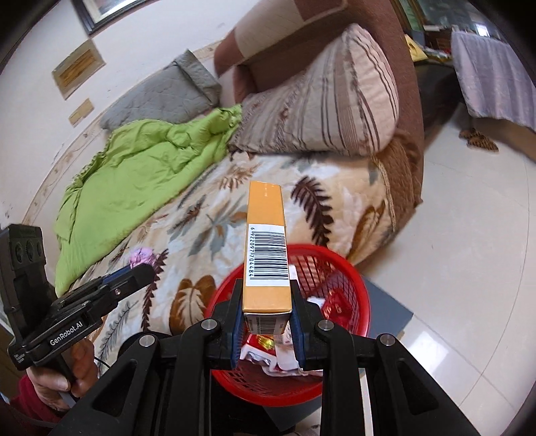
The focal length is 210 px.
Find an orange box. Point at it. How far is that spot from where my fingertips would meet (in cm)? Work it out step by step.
Where the fingertips would meet: at (266, 288), depth ≈ 12.9 cm
Orange box: at (267, 300), depth ≈ 10.3 cm
Forward = object depth - fingertip depth = 10.3 - 12.9 = -2.6 cm
Right of the fingertips ≈ 0.0 cm
Down from the fingertips ≈ -0.1 cm
Distance = √(forward² + right² + down²) = √((-2.6)² + 0.0² + (-0.1)²) = 2.6 cm
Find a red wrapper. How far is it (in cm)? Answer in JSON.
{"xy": [335, 309], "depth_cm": 24.2}
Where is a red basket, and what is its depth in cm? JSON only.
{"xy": [322, 271], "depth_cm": 26.2}
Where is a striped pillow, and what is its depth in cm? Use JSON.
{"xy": [339, 106], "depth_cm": 30.4}
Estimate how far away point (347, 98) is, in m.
0.287
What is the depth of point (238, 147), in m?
0.690
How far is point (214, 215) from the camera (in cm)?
43.8
